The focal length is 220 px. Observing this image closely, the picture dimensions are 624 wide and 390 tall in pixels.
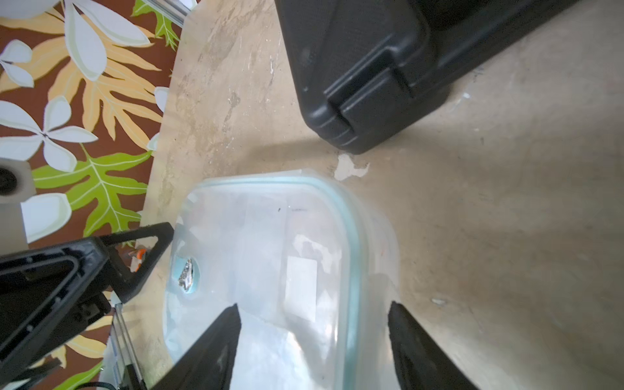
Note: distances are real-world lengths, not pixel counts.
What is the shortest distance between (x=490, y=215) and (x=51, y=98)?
2.418 feet

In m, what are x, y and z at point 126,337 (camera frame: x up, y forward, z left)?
(-0.292, 0.479, 0.404)

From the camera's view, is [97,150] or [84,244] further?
[97,150]

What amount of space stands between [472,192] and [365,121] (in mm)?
69

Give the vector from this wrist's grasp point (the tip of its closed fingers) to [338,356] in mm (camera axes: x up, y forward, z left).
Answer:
(-17, 3, -12)

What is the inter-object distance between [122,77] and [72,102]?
0.113 meters

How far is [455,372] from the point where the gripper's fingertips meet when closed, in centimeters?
5.3

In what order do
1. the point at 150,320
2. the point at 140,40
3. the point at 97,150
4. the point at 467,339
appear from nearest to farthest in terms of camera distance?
the point at 467,339, the point at 150,320, the point at 97,150, the point at 140,40

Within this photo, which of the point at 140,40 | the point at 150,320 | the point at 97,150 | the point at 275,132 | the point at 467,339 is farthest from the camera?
the point at 140,40

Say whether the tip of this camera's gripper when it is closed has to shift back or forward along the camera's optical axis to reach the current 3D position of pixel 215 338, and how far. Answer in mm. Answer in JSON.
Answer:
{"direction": "back", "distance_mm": 20}

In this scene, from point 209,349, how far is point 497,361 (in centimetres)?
13.0

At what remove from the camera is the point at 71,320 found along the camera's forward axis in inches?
6.49

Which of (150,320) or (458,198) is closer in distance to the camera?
(458,198)

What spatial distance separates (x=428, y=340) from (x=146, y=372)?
51.4 cm

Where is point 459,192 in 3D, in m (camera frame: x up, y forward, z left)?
(0.001, 0.125, -0.085)

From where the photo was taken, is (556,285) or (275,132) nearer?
(556,285)

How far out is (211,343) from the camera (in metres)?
0.073

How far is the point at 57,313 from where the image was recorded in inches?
4.93

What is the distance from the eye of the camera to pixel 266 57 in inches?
10.94

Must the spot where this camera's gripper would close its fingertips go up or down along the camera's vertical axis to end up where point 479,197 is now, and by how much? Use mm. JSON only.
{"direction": "up", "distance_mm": 49}

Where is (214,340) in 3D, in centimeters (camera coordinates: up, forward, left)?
(-4.7, 7.5, 3.3)

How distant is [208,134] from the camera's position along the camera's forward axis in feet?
1.171

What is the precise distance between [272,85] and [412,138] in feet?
0.595

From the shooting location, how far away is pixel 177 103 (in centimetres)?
48.7

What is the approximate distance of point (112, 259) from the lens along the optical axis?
0.204m

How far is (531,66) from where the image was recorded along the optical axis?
113 millimetres

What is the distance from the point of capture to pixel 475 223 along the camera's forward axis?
0.387ft
